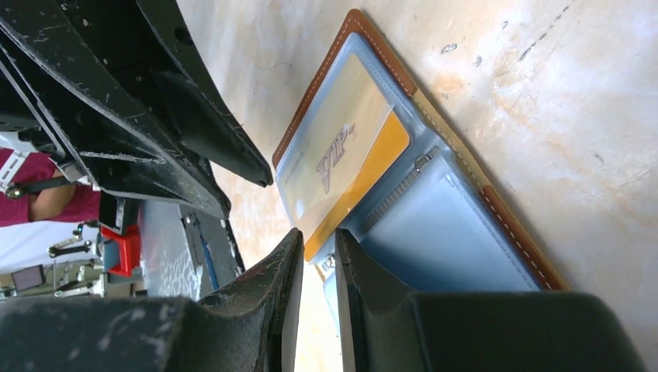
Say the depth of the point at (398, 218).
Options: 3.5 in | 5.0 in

5.0 in

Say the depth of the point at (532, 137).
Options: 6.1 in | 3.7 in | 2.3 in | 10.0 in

3.7 in

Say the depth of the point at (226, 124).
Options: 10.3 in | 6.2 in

6.2 in

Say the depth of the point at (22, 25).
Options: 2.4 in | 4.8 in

4.8 in

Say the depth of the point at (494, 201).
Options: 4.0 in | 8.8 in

4.0 in

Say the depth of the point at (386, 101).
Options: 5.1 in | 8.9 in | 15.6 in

5.1 in

